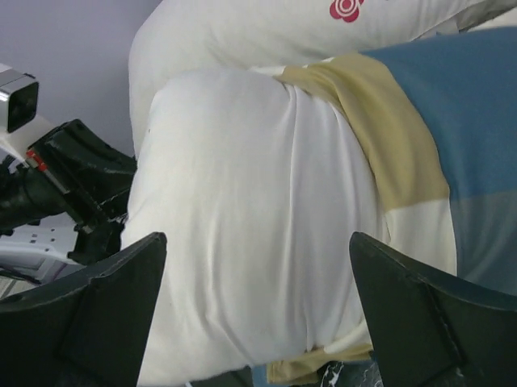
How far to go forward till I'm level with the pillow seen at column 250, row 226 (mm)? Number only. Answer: 37
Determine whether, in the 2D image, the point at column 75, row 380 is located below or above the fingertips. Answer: Below
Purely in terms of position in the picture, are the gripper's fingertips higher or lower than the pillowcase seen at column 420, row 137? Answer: Lower
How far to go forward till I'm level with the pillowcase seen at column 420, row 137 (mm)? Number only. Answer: 96
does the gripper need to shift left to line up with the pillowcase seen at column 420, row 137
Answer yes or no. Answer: No
